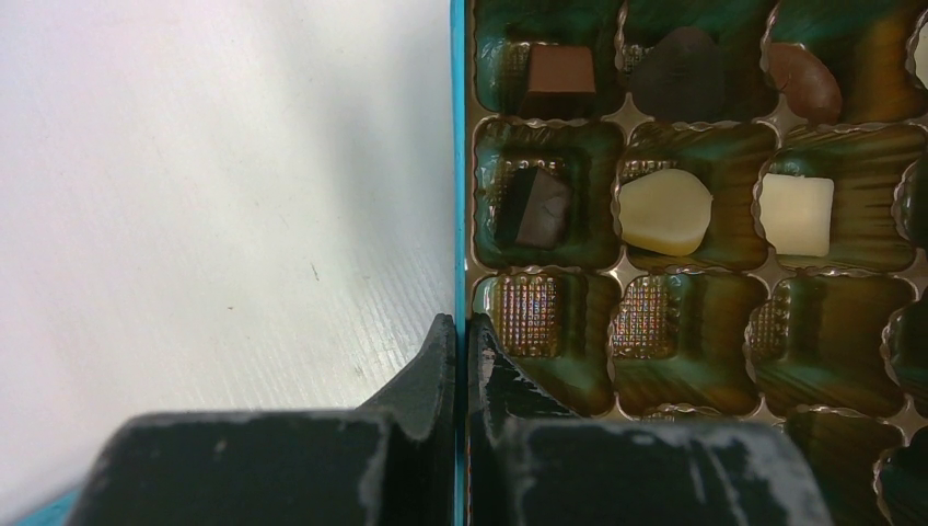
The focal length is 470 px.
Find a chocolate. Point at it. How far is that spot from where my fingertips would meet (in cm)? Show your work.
Where the fingertips would meet: at (465, 323), depth ≈ 14.9 cm
Chocolate: at (677, 76), depth ≈ 17.2 cm
Ahead = object depth - fingertip depth = 17.2 - 14.9 = 2.3 cm
Right of the fingertips ≈ 7.8 cm
Down from the fingertips ≈ -8.7 cm
Straight-line distance = √(ahead² + right² + down²) = √(2.3² + 7.8² + (-8.7)²) = 11.9 cm
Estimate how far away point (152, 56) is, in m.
0.19
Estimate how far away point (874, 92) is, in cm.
16.9
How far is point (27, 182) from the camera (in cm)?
19.7
